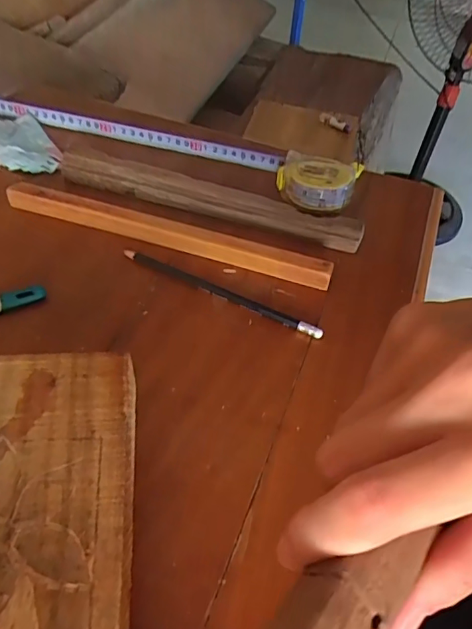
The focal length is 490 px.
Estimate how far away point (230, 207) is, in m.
0.439
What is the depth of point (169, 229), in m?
0.411
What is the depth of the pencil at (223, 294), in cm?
38.6
